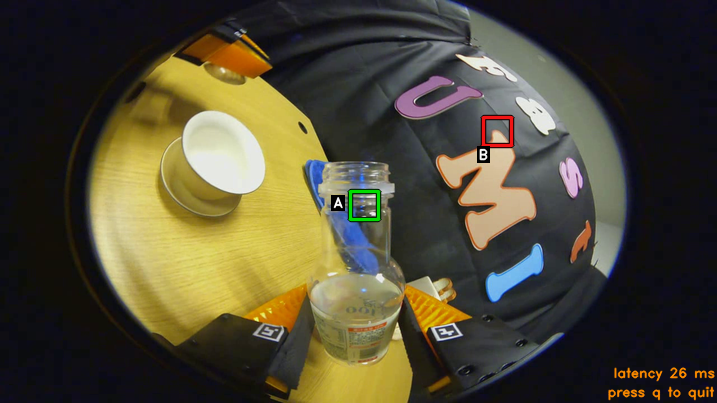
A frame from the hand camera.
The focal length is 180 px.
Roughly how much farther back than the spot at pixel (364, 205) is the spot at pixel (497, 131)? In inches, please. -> 15.2 in
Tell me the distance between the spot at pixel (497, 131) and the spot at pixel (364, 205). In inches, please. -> 28.8 in
